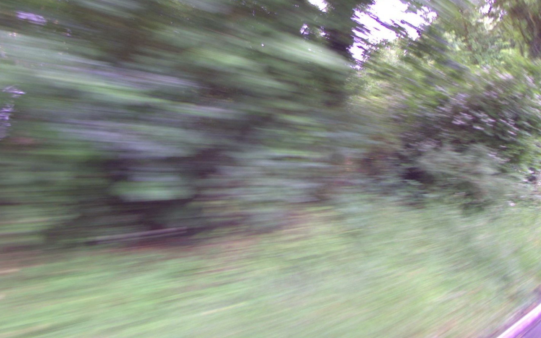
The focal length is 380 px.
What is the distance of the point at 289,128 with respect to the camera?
4.06m

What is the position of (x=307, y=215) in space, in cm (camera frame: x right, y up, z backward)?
(53, -63, -535)

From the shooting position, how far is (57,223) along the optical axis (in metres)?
3.80

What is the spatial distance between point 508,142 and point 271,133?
687cm

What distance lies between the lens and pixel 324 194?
5737 mm

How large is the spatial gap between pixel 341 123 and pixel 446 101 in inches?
221

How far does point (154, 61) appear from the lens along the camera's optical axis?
3.96m

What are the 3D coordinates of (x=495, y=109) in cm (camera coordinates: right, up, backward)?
(503, 128, -840)

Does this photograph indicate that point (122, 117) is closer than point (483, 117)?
Yes

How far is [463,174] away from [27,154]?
22.7 ft

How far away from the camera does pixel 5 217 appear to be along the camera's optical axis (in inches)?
120

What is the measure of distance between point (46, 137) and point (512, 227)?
628 centimetres

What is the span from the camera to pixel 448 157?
23.7ft

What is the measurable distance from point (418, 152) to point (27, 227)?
7699 mm

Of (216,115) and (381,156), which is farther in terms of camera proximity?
(381,156)

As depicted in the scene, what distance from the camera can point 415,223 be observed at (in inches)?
236

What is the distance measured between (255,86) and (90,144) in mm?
1708

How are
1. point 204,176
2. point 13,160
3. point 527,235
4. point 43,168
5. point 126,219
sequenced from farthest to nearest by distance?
point 527,235, point 204,176, point 126,219, point 43,168, point 13,160

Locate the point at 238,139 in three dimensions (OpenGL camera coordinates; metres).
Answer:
(-0.31, 0.28, -3.73)

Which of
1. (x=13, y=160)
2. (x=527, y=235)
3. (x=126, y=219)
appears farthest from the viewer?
(x=527, y=235)

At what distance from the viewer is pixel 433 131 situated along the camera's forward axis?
1034cm

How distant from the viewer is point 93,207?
396cm
